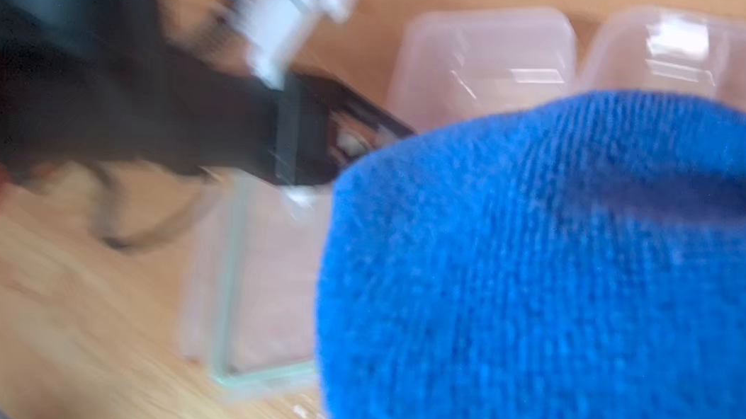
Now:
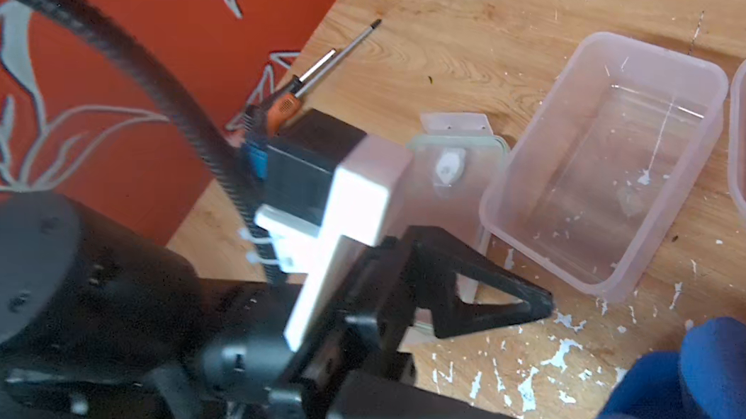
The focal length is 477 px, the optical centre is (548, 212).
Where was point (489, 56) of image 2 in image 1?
[357, 53]
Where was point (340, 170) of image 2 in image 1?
moved
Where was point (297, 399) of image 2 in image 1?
moved
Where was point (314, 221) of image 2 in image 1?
moved
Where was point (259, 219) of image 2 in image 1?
moved
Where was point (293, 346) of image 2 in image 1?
moved
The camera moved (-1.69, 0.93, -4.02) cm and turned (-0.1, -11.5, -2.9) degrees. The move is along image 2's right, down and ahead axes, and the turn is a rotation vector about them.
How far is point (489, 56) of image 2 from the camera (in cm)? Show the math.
Match in image 1: (357, 53)
Lens distortion: small, but non-square pixels can throw off triangulation
Depth by eye ~ 55.3 cm
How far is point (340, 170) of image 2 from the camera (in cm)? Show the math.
Match in image 1: it moved, so can't triangulate
Depth by eye ~ 17.7 cm
